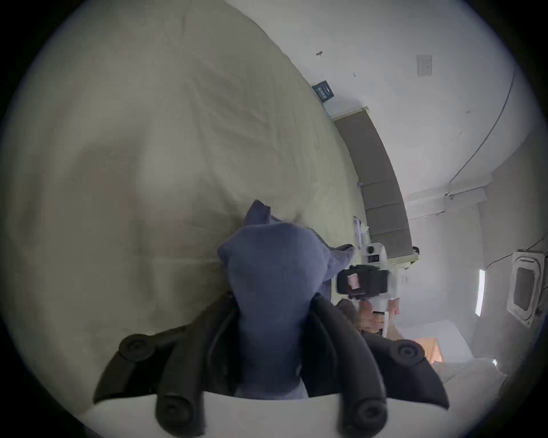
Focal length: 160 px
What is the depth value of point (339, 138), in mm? around 940 mm
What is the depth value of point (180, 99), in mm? around 95 mm
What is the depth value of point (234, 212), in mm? around 130 mm
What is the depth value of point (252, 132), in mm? around 173 mm
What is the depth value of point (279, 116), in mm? around 246 mm
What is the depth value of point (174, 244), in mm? around 84 mm
